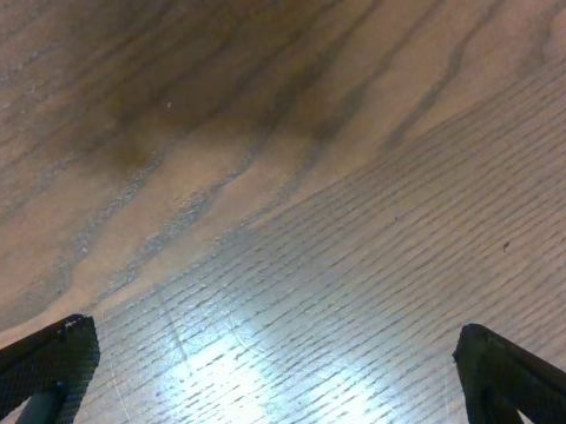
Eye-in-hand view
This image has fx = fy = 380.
Calculate the distance from point (276, 118) to point (426, 246). (Unit: centimeters) -> 8.6
How far is point (487, 196) from me, looking through this camera? (Unit: centimeters) -> 16.9
Is it more than 7 centimeters from the camera to point (203, 93)? -> yes
the depth at point (235, 68)? (Unit: centimeters) -> 15.2
I want to know how far point (235, 68) is from point (487, 196). (Unit: centimeters) -> 12.1
I want to know how far point (442, 342) is from point (127, 246). (Unit: centimeters) -> 14.7
the depth at point (276, 118)? (Unit: centimeters) -> 15.6
What distance separates point (442, 342) from the camera? (Unit: centimeters) -> 17.7
